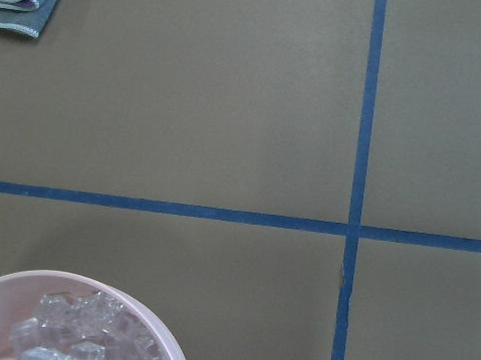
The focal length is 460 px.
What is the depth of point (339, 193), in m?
0.384
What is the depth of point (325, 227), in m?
0.381
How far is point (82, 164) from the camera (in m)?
0.413
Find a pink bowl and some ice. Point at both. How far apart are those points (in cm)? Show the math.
Pink bowl: pixel (5, 301), depth ≈ 32.9 cm
Ice: pixel (25, 331), depth ≈ 34.8 cm
Gap in the image plane ≈ 2.7 cm
Depth gap = 34.8 − 32.9 = 1.9 cm
Distance = √(gap in the image plane² + depth gap²) = √(2.7² + 1.9²) = 3.3 cm
